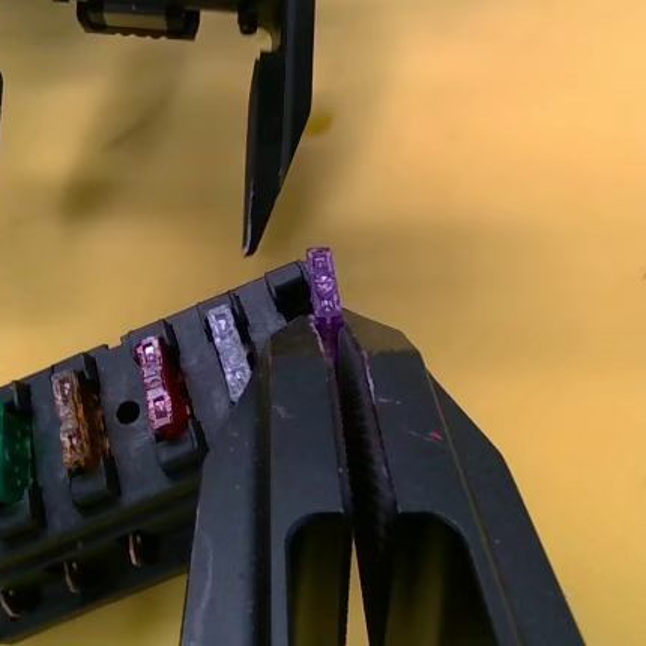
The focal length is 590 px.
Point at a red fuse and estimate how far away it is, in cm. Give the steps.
Location: (167, 409)
Opposite edges: (151, 336), (174, 436)
Apparent size = sqrt((174 - 151)^2 + (436 - 336)^2) = 103 px
Physical size ≈ 2.1 cm
Depth = focal length * physical size / apparent size = 590 * 2.1 / 103 = 12.0 cm
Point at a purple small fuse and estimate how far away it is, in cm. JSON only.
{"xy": [325, 292], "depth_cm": 10.5}
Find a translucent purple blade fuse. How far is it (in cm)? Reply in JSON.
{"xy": [232, 352], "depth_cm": 11.7}
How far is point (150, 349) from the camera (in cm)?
11.9
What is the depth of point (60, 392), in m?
0.120
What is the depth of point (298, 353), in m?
0.078
